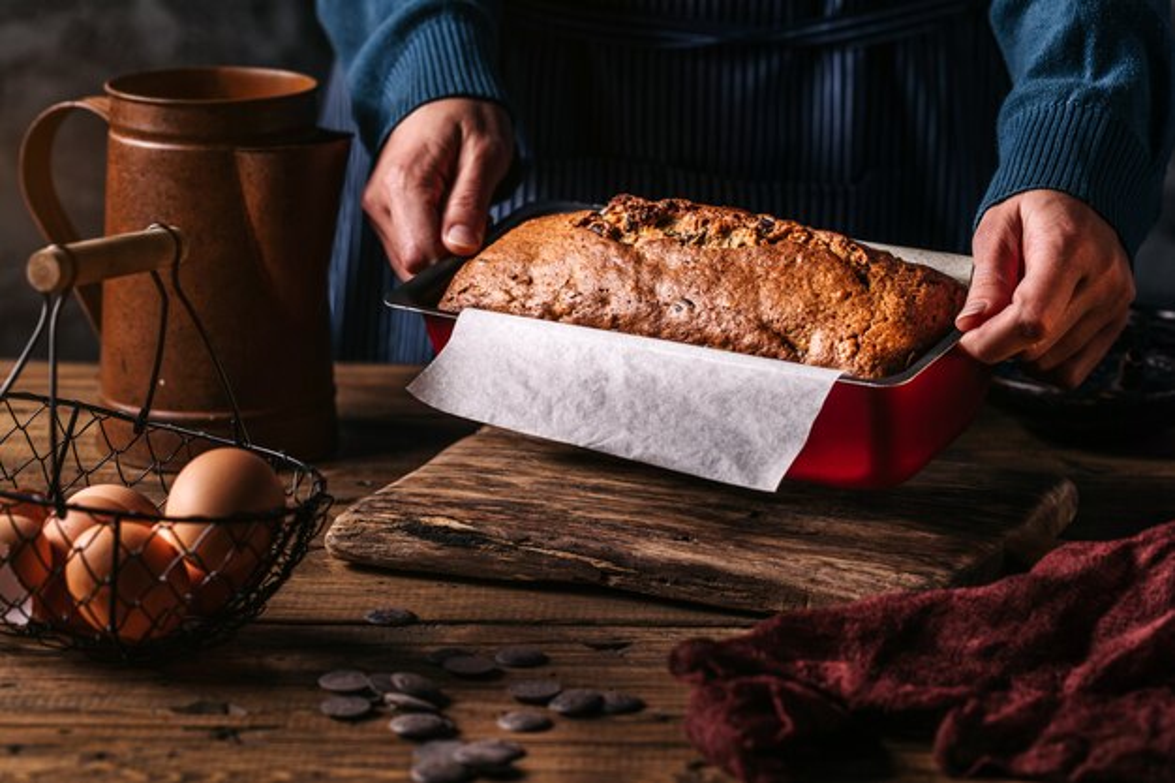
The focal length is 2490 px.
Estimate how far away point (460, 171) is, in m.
1.22
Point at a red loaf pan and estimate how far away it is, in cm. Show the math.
Pixel: (849, 412)
Opposite edges: (398, 288), (956, 434)
Size in pixels = √((956 − 398)² + (434 − 288)²) = 577 px
Real size ≈ 24.1 cm
Depth = focal length × real size / size in pixels = 2490 × 24.1 / 577 = 104.0 cm
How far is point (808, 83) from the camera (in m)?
1.37
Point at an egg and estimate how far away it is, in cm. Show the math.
Pixel: (224, 539)
Opposite edges: (209, 613), (233, 449)
Size in pixels = √((233 − 209)² + (613 − 449)²) = 166 px
Real size ≈ 6.1 cm
Depth = focal length × real size / size in pixels = 2490 × 6.1 / 166 = 91.5 cm
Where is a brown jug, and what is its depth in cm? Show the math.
Pixel: (231, 248)
Opposite edges: (175, 72), (261, 444)
Size in pixels = √((261 − 175)² + (444 − 72)²) = 382 px
Real size ≈ 17.4 cm
Depth = focal length × real size / size in pixels = 2490 × 17.4 / 382 = 113.4 cm
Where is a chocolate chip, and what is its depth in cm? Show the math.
Pixel: (488, 753)
Opposite edges: (453, 757), (524, 752)
Size in pixels = √((524 − 453)² + (757 − 752)²) = 71 px
Real size ≈ 2.5 cm
Depth = focal length × real size / size in pixels = 2490 × 2.5 / 71 = 87.7 cm
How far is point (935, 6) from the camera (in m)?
1.35
